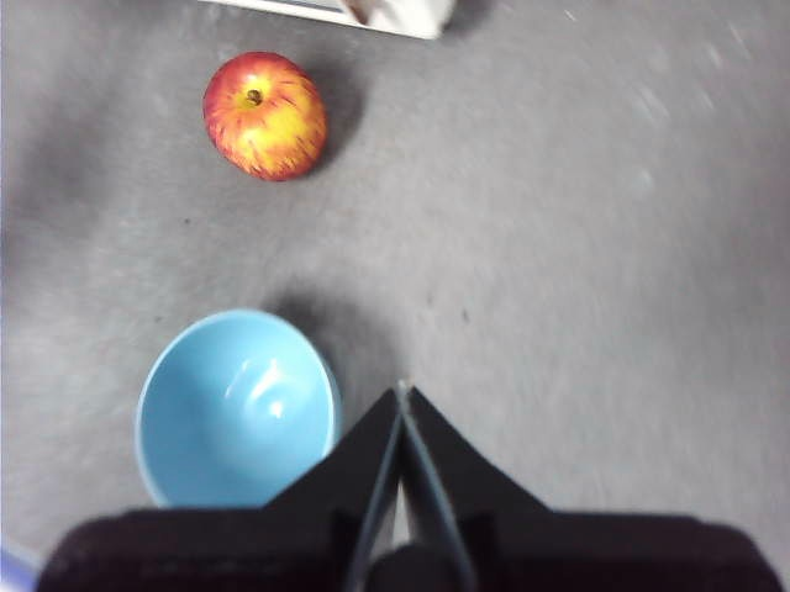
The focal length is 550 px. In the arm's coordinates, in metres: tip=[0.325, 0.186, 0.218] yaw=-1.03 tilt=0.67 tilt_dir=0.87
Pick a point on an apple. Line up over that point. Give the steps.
Apple: at (266, 114)
Spot straight below the gripper: (488, 424)
Error right in the picture: about -0.119 m
Error up in the picture: about 0.178 m
Picture right, in the arm's axes = (cos(yaw), sin(yaw)) = (cos(-1.03), sin(-1.03)) = (0.515, -0.857)
Picture up, in the arm's axes = (-sin(yaw), cos(yaw)) = (0.857, 0.515)
Move = error right * picture right + error up * picture up = -0.119 * (0.515, -0.857) + 0.178 * (0.857, 0.515) = (0.091, 0.194) m
Target = tip + move = (0.325, 0.186) + (0.091, 0.194) = (0.416, 0.380) m
Length of the move = sqrt(0.091^2 + 0.194^2) = 0.214 m
Lined up before moving (within 0.02 m)? 0.214 >= 0.02, so no
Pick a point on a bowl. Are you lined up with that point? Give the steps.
Bowl: at (235, 413)
Spot straight below the gripper: (488, 424)
Error right in the picture: about -0.165 m
Error up in the picture: about 0.006 m
Picture right, in the arm's axes = (cos(yaw), sin(yaw)) = (cos(-1.03), sin(-1.03)) = (0.515, -0.857)
Picture up, in the arm's axes = (-sin(yaw), cos(yaw)) = (0.857, 0.515)
Move = error right * picture right + error up * picture up = -0.165 * (0.515, -0.857) + 0.006 * (0.857, 0.515) = (-0.080, 0.144) m
Target = tip + move = (0.325, 0.186) + (-0.080, 0.144) = (0.245, 0.330) m
Length of the move = sqrt((-0.080)^2 + 0.144^2) = 0.165 m
Lined up (within 0.02 m)? 0.165 >= 0.02, so no
